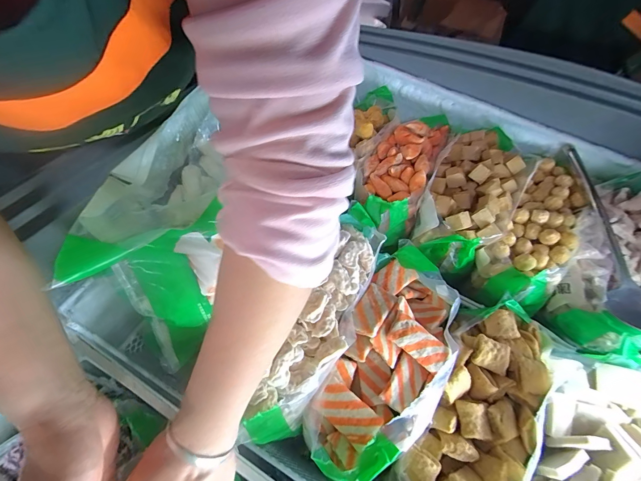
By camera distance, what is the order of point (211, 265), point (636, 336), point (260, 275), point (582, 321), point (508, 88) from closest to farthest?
point (260, 275), point (211, 265), point (636, 336), point (582, 321), point (508, 88)

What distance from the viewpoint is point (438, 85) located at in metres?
0.61

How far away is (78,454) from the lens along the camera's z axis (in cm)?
22.4

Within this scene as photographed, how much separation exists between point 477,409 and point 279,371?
8.77 inches

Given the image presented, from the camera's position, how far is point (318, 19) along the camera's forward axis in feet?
0.53

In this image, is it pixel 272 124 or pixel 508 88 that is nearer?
pixel 272 124

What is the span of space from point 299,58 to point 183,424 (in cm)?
27.4

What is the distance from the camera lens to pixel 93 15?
0.16 metres

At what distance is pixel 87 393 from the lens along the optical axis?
0.26m

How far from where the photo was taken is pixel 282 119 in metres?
0.18

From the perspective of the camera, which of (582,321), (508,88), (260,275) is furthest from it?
(508,88)

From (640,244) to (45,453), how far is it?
707 millimetres

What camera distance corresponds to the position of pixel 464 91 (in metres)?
0.59

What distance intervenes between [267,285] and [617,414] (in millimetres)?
424

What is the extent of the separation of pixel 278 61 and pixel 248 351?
0.624ft

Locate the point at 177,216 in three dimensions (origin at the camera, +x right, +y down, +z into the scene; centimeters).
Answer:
(-16.4, -2.7, 37.1)

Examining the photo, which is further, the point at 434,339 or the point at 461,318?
the point at 461,318

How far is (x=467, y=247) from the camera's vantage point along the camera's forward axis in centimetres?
46.4

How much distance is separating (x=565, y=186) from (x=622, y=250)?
12.0 cm

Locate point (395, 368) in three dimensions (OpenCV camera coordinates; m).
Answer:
(0.089, 0.150, 0.381)

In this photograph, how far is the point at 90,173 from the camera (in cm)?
34.3

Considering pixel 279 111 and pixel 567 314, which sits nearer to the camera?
pixel 279 111

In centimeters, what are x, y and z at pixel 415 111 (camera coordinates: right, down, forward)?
(19.2, -26.2, 65.7)
